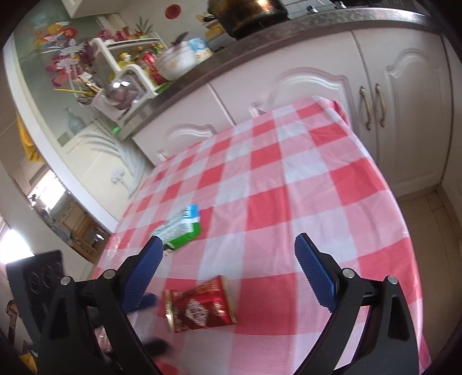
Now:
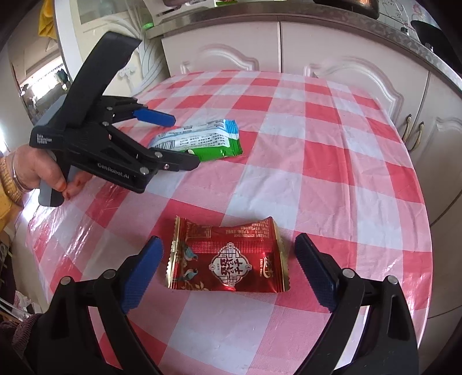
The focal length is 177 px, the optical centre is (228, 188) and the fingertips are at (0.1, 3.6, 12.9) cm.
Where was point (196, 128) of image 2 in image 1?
[171, 221]
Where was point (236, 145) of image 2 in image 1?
[198, 227]
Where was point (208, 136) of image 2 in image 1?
[178, 227]
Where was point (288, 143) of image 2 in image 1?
[235, 206]
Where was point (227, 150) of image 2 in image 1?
[191, 235]
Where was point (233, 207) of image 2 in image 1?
[201, 273]
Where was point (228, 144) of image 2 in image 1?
[192, 228]
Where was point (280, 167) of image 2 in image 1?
[229, 232]
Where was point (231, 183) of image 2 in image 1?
[198, 257]
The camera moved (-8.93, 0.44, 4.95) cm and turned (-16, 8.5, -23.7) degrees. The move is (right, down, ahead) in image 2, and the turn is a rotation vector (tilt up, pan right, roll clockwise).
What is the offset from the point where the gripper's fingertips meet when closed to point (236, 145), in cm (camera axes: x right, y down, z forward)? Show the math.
In image 1: (198, 227)
Lens distortion: small
Corrected for the turn = (198, 227) rotated by (16, -8.5, 23.7) degrees = (168, 158)
Shift in x = 168 − 236 = -68 px
Pixels from centre = 168 − 228 = -60 px
Depth = (focal length × move right − pixels from centre × move ahead) / shift = (177 × (-8.93) − (-60) × 4.95) / (-68) = (-1580.61 − (-297)) / (-68) = -1283.61 / (-68) = 18.9 cm
Right of the camera = (x − centre x) × depth / focal length = (236 − 228) × 18.9 / 177 = 0.9 cm
Down from the camera = (y − centre y) × depth / focal length = (145 − 188) × 18.9 / 177 = -4.6 cm
Offset = (right, down, depth) − fingertips = (0.9, -4.6, 18.9) − (0.1, 3.6, 12.9) = (0.8, -8.2, 6.0) cm
If I closed now, would that point be between the fingertips? no
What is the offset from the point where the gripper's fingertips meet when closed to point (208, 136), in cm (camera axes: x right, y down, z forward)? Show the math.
In image 1: (178, 227)
Lens distortion: small
Corrected for the turn = (178, 227) rotated by (16, -8.5, 23.7) degrees = (147, 149)
Shift in x = 147 − 208 = -61 px
Pixels from centre = 147 − 228 = -81 px
Depth = (focal length × move right − pixels from centre × move ahead) / shift = (177 × (-8.93) − (-81) × 4.95) / (-61) = (-1580.61 − (-400.95)) / (-61) = -1179.66 / (-61) = 19.3 cm
Right of the camera ≈ -2.3 cm
Down from the camera ≈ -5.9 cm
Offset = (right, down, depth) − fingertips = (-2.3, -5.9, 19.3) − (0.1, 3.6, 12.9) = (-2.4, -9.5, 6.4) cm
If I closed now, would that point be between the fingertips? no
